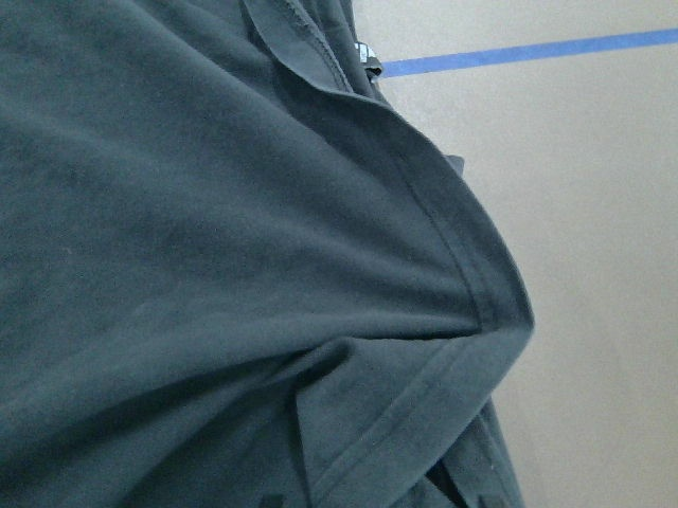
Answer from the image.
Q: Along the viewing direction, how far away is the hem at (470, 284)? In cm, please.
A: 19.9 centimeters.
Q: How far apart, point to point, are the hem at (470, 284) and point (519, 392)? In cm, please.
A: 5.5 centimeters.
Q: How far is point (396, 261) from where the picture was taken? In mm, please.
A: 207 millimeters.
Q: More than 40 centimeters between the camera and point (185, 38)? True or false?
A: False.
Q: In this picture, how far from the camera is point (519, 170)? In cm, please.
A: 25.0 centimeters.
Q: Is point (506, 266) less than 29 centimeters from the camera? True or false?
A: True.
